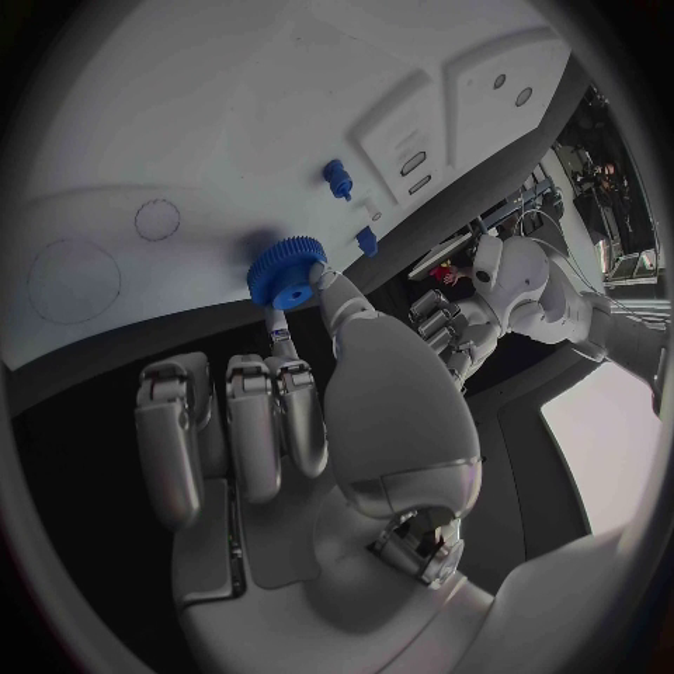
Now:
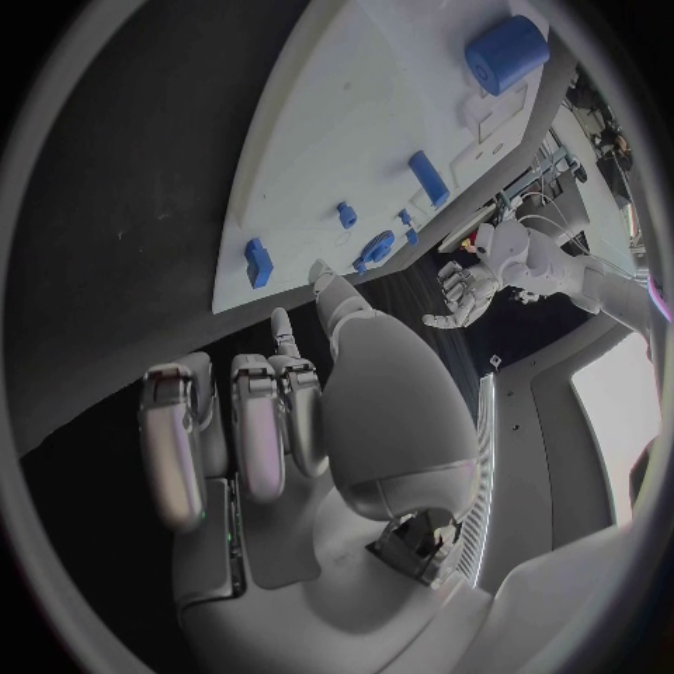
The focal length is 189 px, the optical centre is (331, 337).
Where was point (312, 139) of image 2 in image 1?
out of view
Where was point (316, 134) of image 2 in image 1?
out of view
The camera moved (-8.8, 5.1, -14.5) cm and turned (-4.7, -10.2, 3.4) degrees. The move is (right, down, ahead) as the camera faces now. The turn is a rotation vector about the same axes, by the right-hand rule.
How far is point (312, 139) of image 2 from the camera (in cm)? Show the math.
Match in image 1: out of view, so can't triangulate
Depth by eye: about 7.4 cm
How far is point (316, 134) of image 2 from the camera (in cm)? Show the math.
Match in image 1: out of view, so can't triangulate
Depth by eye: about 7.2 cm
